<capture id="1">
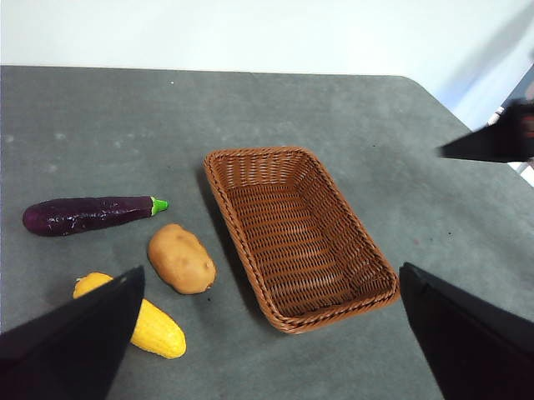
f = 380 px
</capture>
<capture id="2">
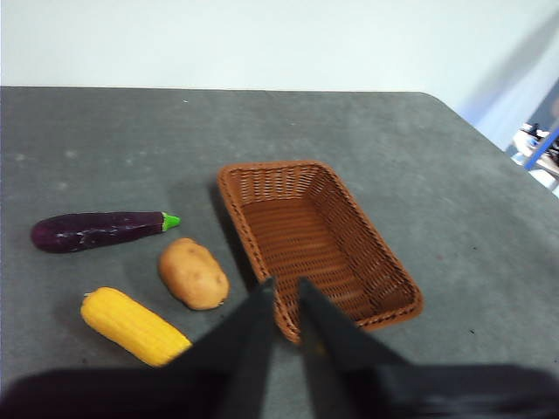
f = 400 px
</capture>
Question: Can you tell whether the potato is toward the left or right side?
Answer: left

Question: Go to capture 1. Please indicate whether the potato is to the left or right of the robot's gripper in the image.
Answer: left

